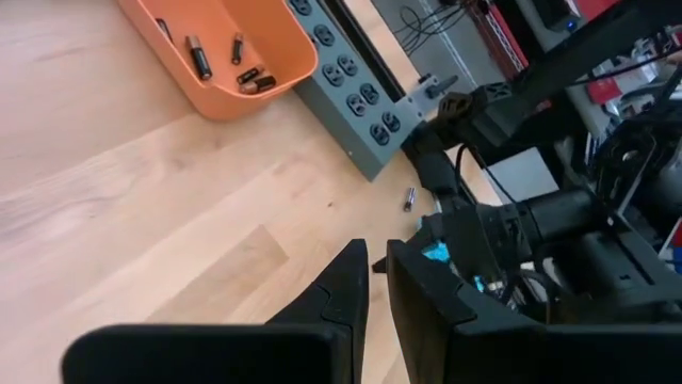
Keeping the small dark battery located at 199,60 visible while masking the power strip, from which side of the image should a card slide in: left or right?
right
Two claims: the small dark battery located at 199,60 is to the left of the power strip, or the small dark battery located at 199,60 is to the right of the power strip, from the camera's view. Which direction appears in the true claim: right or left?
left
